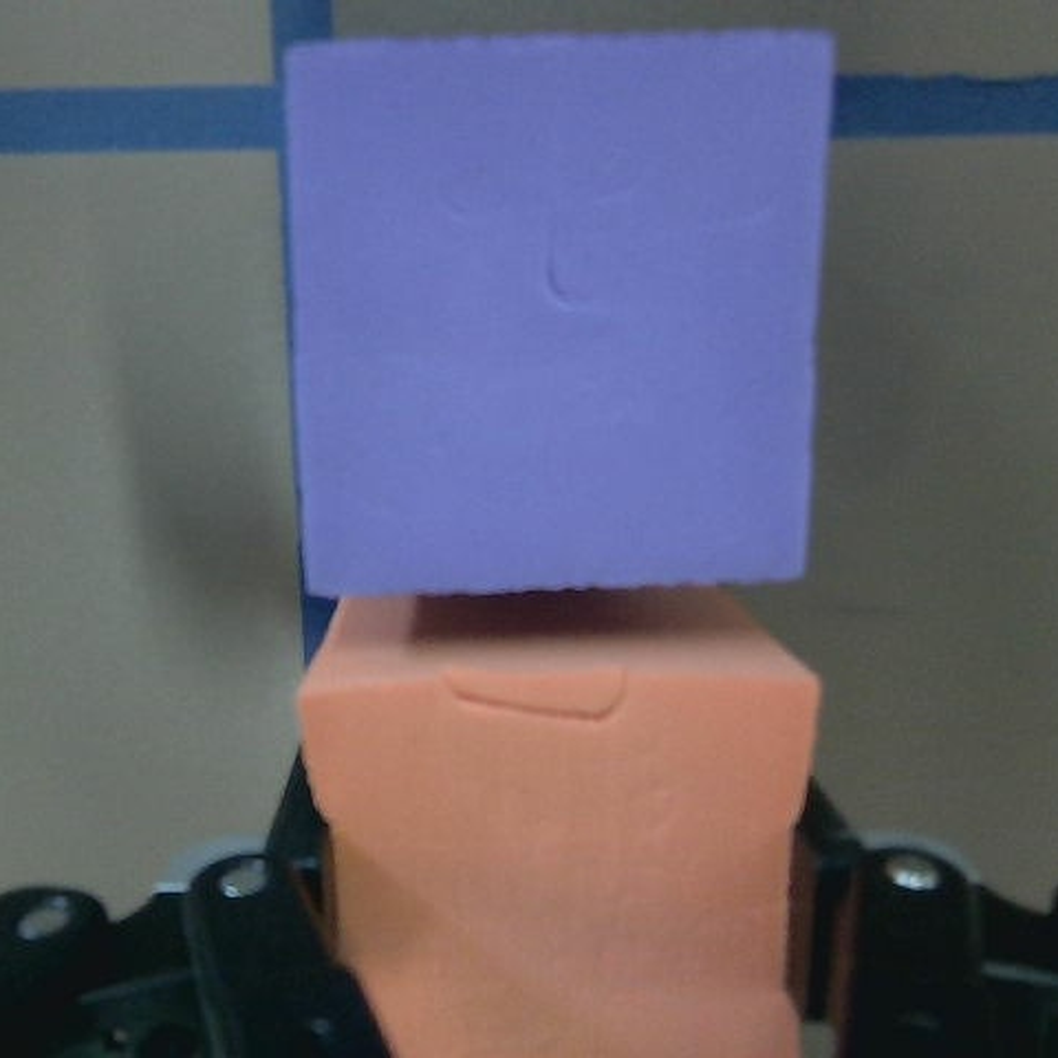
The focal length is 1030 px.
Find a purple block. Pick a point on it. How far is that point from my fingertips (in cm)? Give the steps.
Where the fingertips would meet: at (544, 775), depth ≈ 15.9 cm
Purple block: at (556, 232), depth ≈ 11.5 cm
Ahead = object depth - fingertip depth = 11.5 - 15.9 = -4.4 cm
Right of the fingertips ≈ -0.2 cm
Down from the fingertips ≈ -7.1 cm
Distance = √(ahead² + right² + down²) = √((-4.4)² + (-0.2)² + (-7.1)²) = 8.4 cm
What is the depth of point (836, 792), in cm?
19.5
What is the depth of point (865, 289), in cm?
17.6
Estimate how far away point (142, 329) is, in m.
0.175
